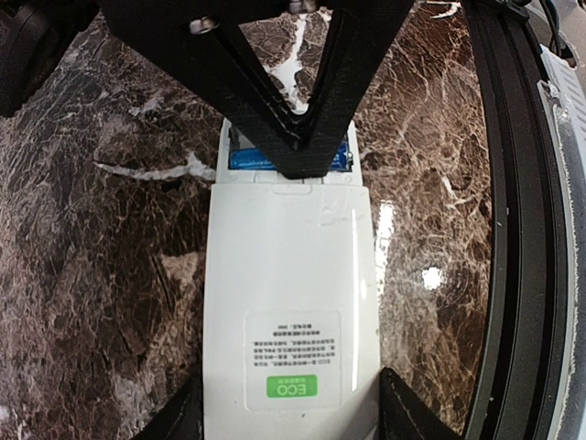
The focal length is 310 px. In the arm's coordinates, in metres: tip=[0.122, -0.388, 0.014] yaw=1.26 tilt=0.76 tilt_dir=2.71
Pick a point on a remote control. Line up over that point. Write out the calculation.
Remote control: pixel (291, 275)
Where the gripper would land: (292, 387)
Gap right in the image: about -0.001 m
Gap up in the image: about 0.035 m
Image right, in the arm's axes = (cos(yaw), sin(yaw)) = (cos(1.26), sin(1.26)) = (0.306, 0.952)
Image up, in the arm's axes = (-sin(yaw), cos(yaw)) = (-0.952, 0.306)
Move = gap right * image right + gap up * image up = -0.001 * (0.306, 0.952) + 0.035 * (-0.952, 0.306) = (-0.034, 0.010) m
Goal = tip + move = (0.122, -0.388) + (-0.034, 0.010) = (0.088, -0.378) m
Length of the move = sqrt((-0.034)^2 + 0.010^2) = 0.035 m
Lined up to begin with (within 0.02 m)? 0.035 >= 0.02, so no
